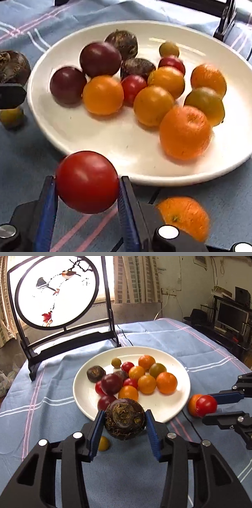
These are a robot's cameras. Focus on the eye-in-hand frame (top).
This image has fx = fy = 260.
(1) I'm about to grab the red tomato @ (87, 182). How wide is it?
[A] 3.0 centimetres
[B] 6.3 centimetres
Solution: A
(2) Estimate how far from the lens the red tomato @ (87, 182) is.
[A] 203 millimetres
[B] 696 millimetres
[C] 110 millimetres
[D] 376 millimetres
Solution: C
